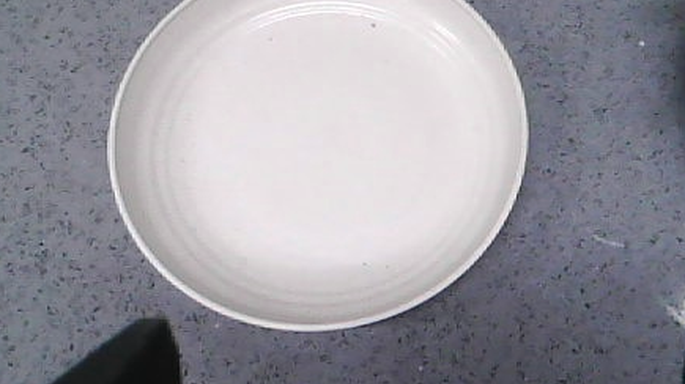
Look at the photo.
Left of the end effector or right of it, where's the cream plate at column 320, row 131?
Left.
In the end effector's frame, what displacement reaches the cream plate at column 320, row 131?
Left by 5.1 cm, down by 5.5 cm and forward by 26.6 cm.
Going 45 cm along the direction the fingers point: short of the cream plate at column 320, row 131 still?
No.
